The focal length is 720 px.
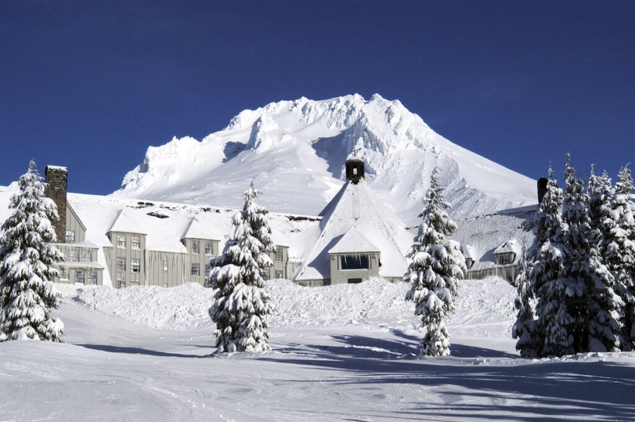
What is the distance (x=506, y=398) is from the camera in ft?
48.0

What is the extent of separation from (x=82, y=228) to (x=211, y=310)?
30.7m

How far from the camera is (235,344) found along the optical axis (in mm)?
33281

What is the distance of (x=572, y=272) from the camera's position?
35.1 meters

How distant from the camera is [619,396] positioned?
14469 millimetres

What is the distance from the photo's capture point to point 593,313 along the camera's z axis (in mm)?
34844

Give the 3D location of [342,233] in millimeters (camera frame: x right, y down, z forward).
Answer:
(2310, 2111, 65875)

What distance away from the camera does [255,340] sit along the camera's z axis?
3328cm

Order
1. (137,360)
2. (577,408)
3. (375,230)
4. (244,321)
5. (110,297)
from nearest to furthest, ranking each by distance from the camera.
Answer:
1. (577,408)
2. (137,360)
3. (244,321)
4. (110,297)
5. (375,230)

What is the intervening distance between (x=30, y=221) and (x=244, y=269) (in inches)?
400

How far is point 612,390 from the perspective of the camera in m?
15.1

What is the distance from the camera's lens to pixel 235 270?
111 ft

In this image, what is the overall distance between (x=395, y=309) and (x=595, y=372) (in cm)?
3517

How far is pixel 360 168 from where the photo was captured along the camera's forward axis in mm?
75688

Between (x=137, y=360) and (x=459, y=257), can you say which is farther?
(x=459, y=257)

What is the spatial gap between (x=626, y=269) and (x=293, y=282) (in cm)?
2933

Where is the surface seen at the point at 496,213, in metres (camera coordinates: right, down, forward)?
(17.05, 0.24, 68.25)

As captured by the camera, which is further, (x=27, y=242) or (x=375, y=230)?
(x=375, y=230)

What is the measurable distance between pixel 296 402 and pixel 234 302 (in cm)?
1801

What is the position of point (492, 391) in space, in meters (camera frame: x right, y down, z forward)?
(3.74, 3.87, 15.36)

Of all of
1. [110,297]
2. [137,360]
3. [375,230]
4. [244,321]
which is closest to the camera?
[137,360]

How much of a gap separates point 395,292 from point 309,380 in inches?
1426

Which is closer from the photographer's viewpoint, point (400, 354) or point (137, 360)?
point (137, 360)
